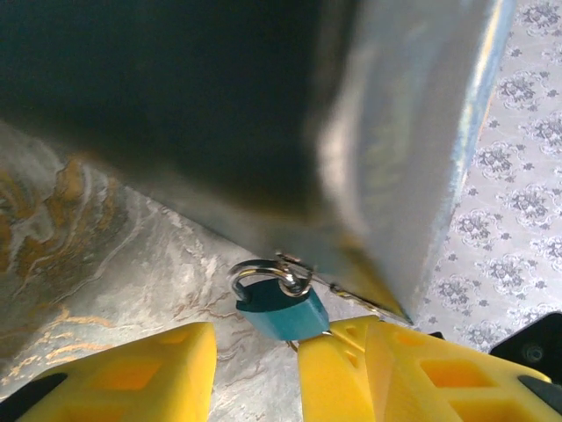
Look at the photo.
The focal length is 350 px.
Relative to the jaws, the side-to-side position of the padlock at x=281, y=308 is 0.3 cm to the left.
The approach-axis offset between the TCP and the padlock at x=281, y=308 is 1.8 cm.
